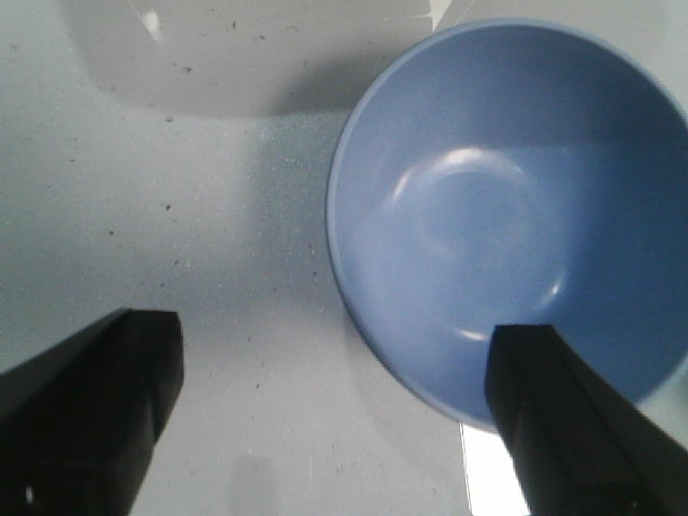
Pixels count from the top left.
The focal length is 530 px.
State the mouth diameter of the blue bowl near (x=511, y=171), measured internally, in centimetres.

About 12.6 cm

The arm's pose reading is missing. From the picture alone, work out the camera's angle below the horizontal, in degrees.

About 82 deg

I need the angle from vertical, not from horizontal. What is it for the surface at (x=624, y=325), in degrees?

About 22 deg

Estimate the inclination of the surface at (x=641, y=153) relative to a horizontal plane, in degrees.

About 68 deg

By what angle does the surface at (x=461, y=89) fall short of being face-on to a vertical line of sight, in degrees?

About 68 deg

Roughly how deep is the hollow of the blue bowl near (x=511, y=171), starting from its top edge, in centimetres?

About 5.5 cm

